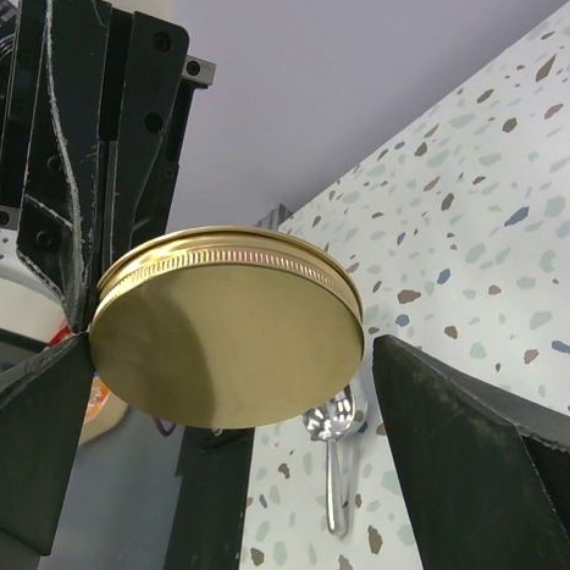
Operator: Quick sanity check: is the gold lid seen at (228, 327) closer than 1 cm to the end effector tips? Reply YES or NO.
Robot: NO
